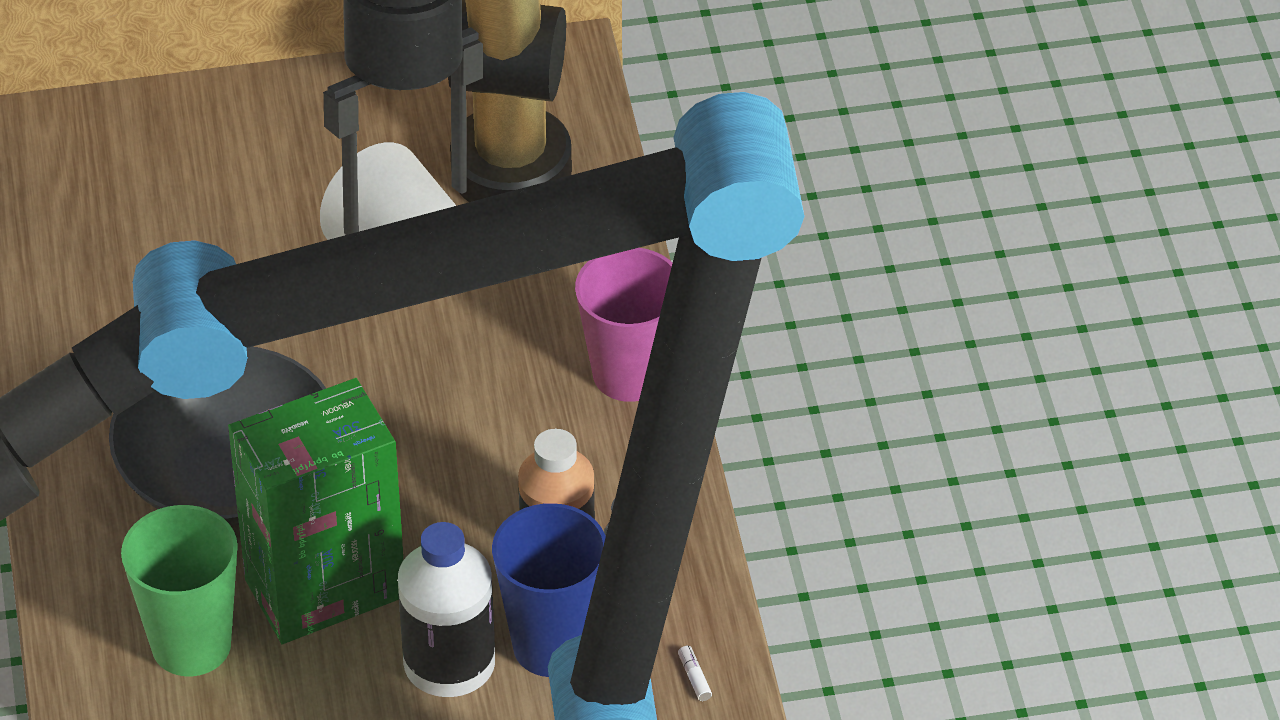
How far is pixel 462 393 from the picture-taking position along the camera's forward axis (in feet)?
11.005

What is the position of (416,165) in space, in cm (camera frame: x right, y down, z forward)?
(-15.3, -13.3, 306.6)

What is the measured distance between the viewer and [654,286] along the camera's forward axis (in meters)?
3.335

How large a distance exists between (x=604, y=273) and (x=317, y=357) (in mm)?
232

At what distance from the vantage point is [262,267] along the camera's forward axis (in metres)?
2.723

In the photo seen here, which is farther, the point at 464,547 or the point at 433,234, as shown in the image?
the point at 464,547

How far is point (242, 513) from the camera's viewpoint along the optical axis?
124.55 inches

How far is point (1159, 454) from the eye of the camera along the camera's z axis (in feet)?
14.573

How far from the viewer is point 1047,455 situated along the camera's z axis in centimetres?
444.2

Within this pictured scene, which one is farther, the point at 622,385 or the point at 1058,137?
the point at 1058,137

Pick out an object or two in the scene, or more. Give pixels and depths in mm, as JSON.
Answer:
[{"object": "cup", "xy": [183, 585], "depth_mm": 3190}, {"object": "box", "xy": [318, 509], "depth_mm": 3108}]

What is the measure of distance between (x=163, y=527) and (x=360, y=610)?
0.527ft

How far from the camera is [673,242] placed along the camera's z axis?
182.50 inches

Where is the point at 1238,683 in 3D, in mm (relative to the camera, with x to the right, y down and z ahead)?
(569, 307, 4252)

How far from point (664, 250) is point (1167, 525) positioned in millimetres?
1083

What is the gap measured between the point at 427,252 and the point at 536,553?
543mm

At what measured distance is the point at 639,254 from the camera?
10.895 ft

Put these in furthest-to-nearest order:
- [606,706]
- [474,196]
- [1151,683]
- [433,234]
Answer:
[1151,683] > [474,196] > [606,706] > [433,234]
